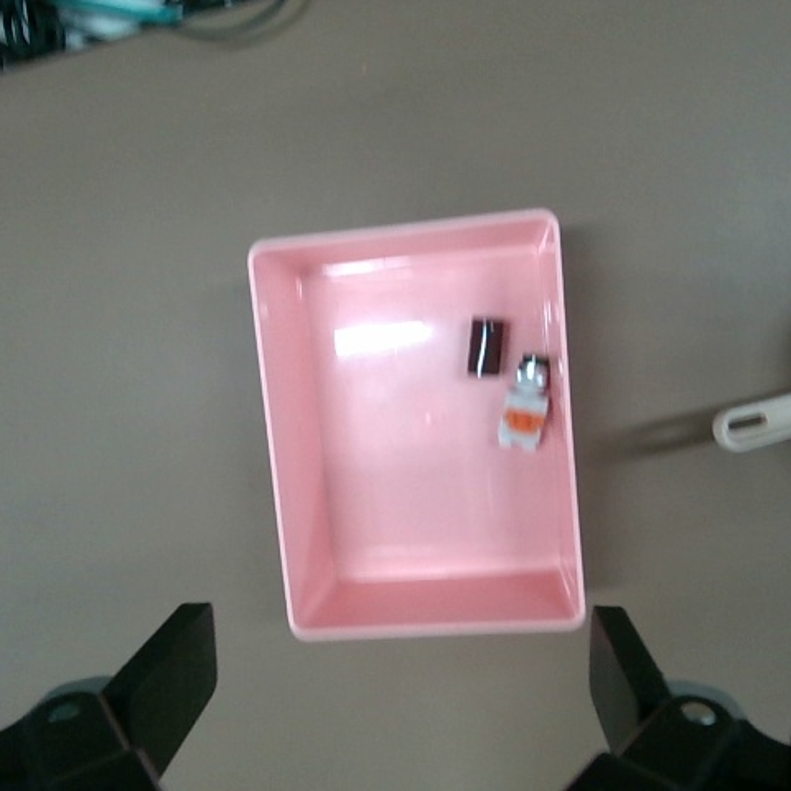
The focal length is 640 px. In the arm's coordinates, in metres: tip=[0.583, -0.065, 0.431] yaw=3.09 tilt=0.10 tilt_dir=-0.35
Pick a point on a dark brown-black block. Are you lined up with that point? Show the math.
Dark brown-black block: at (485, 346)
Going straight down, the gripper lands at: (479, 441)
Gap right in the picture ≈ 0.007 m
Gap up in the picture ≈ 0.088 m
Picture right, in the arm's axes = (cos(yaw), sin(yaw)) = (cos(3.09), sin(3.09)) = (-0.999, 0.052)
Picture up, in the arm's axes = (-sin(yaw), cos(yaw)) = (-0.052, -0.999)
Move = gap right × picture right + gap up × picture up = 0.007 × (-0.999, 0.052) + 0.088 × (-0.052, -0.999) = (-0.012, -0.088) m
Goal = tip + move = (0.583, -0.065) + (-0.012, -0.088) = (0.571, -0.153) m
Length of the move = √((-0.012)² + (-0.088)²) = 0.089 m
Lined up (within 0.02 m)? 0.089 ≥ 0.02, so no
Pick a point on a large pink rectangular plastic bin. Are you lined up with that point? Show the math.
Large pink rectangular plastic bin: at (280, 444)
Going straight down, the gripper lands at: (479, 441)
Gap right in the picture ≈ -0.165 m
Gap up in the picture ≈ 0.008 m
Picture right, in the arm's axes = (cos(yaw), sin(yaw)) = (cos(3.09), sin(3.09)) = (-0.999, 0.052)
Picture up, in the arm's axes = (-sin(yaw), cos(yaw)) = (-0.052, -0.999)
Move = gap right × picture right + gap up × picture up = -0.165 × (-0.999, 0.052) + 0.008 × (-0.052, -0.999) = (0.164, -0.017) m
Goal = tip + move = (0.583, -0.065) + (0.164, -0.017) = (0.747, -0.082) m
Length of the move = √(0.164² + (-0.017)²) = 0.165 m
Lined up (within 0.02 m)? 0.165 ≥ 0.02, so no
